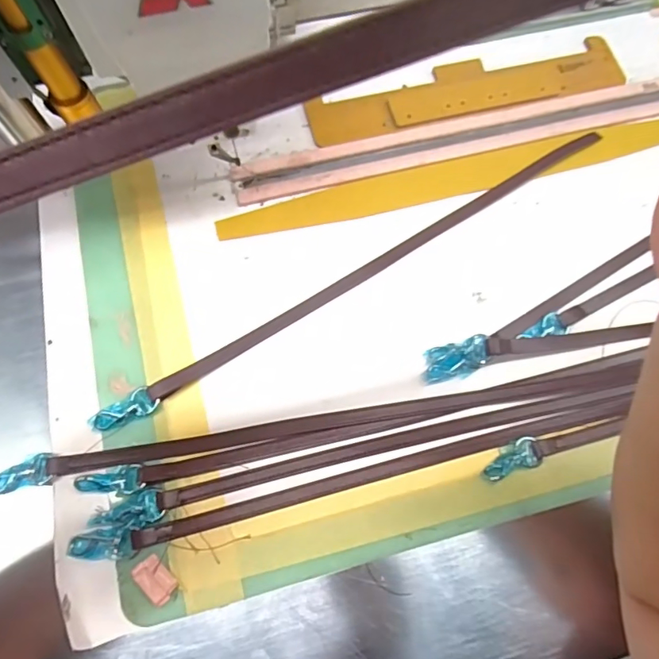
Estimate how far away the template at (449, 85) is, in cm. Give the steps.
Endpoints: (308, 121), (615, 57)
Physical span ≈ 31.4 cm
Apparent span = √((615 − 308)² + (121 − 57)²) = 314 px
Focal length ≈ 480 px
Distance = focal length × physical span ÷ apparent span = 480 × 31.4 ÷ 314 = 48.0 cm
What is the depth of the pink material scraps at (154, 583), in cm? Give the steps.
Endpoints: (139, 562), (169, 599)
Physical span ≈ 3.3 cm
Apparent span = √((169 − 139)² + (599 − 562)²) = 48 px
Distance = focal length × physical span ÷ apparent span = 480 × 3.3 ÷ 48 = 33.0 cm
